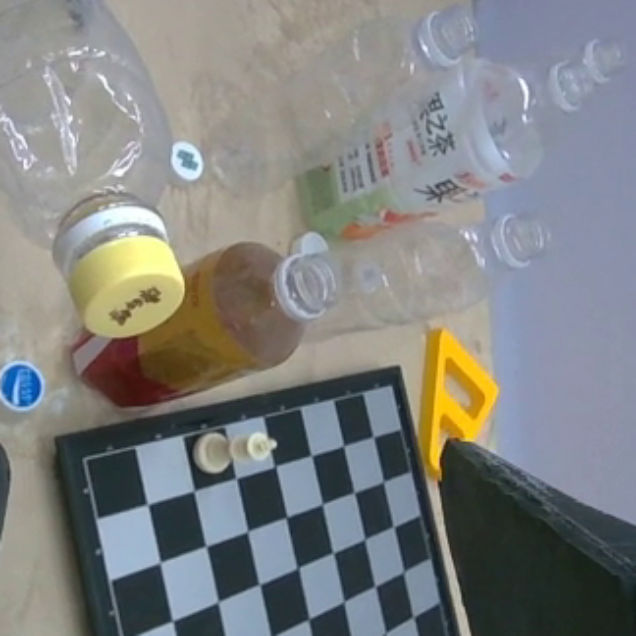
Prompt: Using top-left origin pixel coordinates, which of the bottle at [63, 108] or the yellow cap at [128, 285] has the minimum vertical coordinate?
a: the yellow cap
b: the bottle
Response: b

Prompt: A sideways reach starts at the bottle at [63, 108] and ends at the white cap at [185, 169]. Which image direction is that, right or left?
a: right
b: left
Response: a

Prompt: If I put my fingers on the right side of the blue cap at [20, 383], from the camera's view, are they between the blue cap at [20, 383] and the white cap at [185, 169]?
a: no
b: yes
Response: b

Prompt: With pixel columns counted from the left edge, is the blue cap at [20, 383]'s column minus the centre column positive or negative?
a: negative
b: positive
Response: a

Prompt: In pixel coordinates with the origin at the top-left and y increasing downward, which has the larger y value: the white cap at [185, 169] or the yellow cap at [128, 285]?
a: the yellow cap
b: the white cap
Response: a

